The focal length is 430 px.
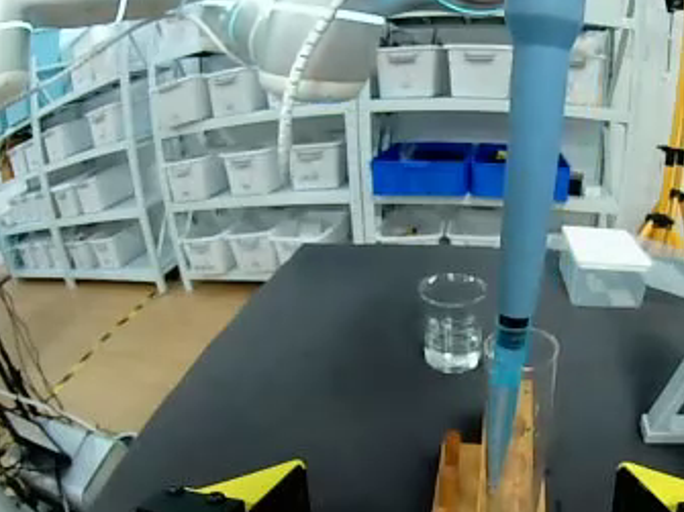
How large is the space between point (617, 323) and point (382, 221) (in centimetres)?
176.0

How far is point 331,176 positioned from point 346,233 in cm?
34.0

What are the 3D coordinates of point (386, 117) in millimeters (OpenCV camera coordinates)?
(209, -750, 2247)

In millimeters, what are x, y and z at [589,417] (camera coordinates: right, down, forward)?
(213, 141, 314)

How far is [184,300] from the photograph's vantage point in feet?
7.931

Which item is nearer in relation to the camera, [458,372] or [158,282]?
[458,372]

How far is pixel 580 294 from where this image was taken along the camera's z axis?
0.482m

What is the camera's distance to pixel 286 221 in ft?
7.590

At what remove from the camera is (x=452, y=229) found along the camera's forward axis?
2092 mm

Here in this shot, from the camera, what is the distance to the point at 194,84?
1.949m

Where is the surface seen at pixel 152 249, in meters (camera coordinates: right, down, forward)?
(-1.195, -0.073, 2.508)

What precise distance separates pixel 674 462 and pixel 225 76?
7.189 ft

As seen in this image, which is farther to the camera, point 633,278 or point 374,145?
point 374,145

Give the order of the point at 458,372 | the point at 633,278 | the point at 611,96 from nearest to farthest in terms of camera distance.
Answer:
the point at 458,372 → the point at 633,278 → the point at 611,96

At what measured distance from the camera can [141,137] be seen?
7.841 ft

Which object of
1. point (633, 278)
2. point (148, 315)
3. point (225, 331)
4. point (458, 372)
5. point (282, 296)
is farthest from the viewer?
point (148, 315)

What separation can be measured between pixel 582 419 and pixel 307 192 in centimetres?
187.6

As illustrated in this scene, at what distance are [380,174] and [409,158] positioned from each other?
350 mm

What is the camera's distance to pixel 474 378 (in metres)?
0.393

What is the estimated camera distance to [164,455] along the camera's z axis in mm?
352

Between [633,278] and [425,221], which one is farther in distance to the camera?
[425,221]

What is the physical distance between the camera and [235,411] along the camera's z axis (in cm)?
40.1

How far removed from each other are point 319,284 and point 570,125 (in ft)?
6.420
